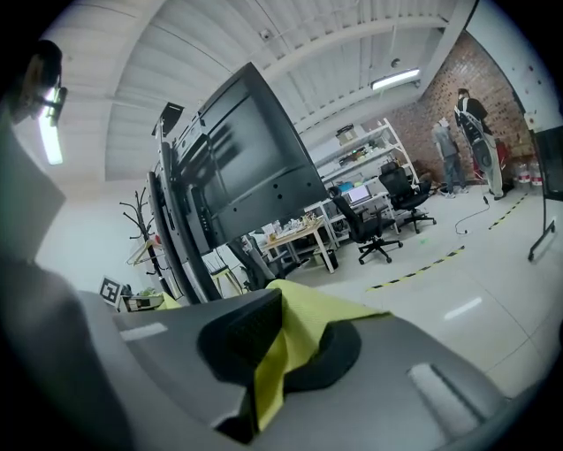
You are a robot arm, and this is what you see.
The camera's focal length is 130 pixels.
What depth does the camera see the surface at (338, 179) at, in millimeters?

The camera is 2704 mm from the surface at (338, 179).

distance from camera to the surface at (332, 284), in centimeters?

Around 150.8 cm.

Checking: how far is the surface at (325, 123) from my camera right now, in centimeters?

Close to 250.2 cm.

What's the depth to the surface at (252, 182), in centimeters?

It's about 39.0 cm away.

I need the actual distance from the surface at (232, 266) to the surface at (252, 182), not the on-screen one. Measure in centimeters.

I get 198.2 cm.

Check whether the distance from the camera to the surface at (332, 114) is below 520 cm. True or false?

True.

